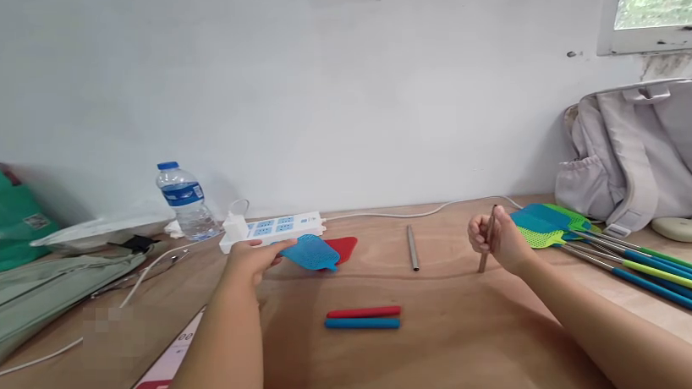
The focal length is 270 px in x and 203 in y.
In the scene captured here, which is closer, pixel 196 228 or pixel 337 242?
pixel 337 242

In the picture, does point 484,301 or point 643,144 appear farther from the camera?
point 643,144

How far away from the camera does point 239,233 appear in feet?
2.012

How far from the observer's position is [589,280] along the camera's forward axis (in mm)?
338

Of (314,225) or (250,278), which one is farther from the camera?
(314,225)

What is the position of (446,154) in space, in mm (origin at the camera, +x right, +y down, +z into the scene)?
(242, -128, 609)

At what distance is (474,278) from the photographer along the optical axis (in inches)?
15.66

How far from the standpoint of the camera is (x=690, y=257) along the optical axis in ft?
1.102

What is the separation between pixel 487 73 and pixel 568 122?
0.826 ft

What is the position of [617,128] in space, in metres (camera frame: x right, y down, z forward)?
(0.540, -0.172, 0.426)

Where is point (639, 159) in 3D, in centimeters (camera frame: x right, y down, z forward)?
(55.5, -8.4, 40.3)

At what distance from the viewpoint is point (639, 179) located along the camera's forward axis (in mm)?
387

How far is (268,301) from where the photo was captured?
1.496 ft

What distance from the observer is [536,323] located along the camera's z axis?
297 mm

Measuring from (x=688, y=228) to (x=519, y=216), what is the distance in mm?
277

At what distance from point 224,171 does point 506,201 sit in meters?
0.693

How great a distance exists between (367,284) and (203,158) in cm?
55.5

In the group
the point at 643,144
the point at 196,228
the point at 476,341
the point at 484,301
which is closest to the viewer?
the point at 476,341

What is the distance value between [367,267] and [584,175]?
47.6cm

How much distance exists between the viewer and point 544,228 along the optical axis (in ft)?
1.512

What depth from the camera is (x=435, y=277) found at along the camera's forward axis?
420mm

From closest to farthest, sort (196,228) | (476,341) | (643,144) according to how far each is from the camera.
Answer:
(476,341) < (643,144) < (196,228)

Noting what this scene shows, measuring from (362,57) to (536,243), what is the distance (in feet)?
1.922
